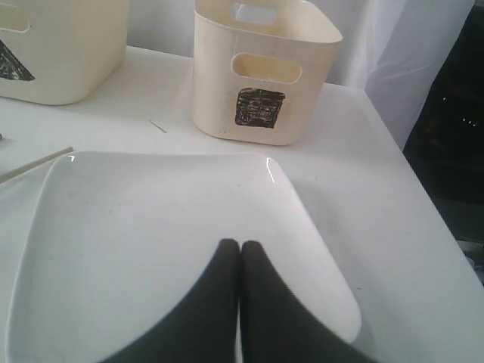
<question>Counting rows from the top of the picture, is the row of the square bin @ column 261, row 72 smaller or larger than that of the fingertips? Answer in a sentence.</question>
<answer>The row number is smaller for the square bin @ column 261, row 72.</answer>
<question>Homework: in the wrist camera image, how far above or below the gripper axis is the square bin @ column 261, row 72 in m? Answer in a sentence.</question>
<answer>I'd say 0.013 metres up.</answer>
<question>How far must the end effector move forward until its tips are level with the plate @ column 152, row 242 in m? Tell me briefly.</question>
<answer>About 0.188 metres.</answer>
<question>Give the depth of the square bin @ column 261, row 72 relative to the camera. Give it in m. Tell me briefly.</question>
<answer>Around 0.520 metres.</answer>
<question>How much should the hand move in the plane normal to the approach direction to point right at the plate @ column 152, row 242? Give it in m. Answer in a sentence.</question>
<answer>Shift 0.076 metres left and 0.109 metres down.</answer>
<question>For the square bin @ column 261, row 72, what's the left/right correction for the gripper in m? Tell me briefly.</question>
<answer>0.034 metres right, roughly.</answer>
